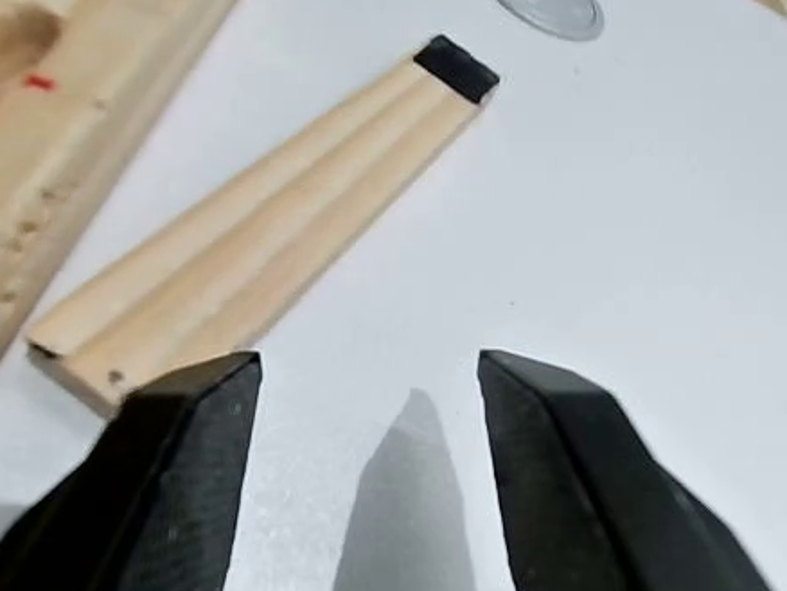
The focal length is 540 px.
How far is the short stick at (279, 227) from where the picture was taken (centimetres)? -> Approx. 12.2 centimetres.
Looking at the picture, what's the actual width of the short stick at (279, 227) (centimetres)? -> Approx. 3.0 centimetres.
